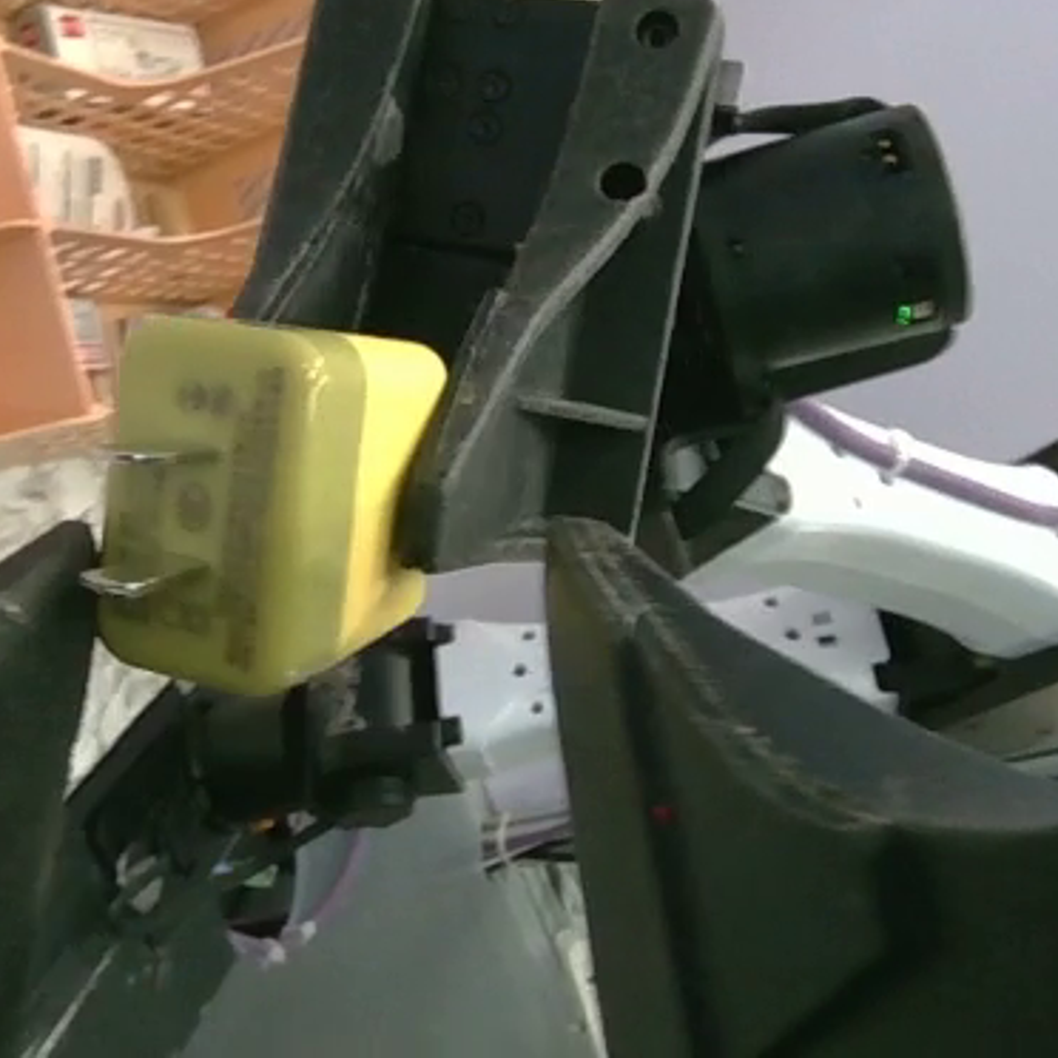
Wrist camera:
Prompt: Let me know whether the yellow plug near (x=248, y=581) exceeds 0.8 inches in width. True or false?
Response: true

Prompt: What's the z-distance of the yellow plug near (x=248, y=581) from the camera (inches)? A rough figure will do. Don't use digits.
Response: five inches

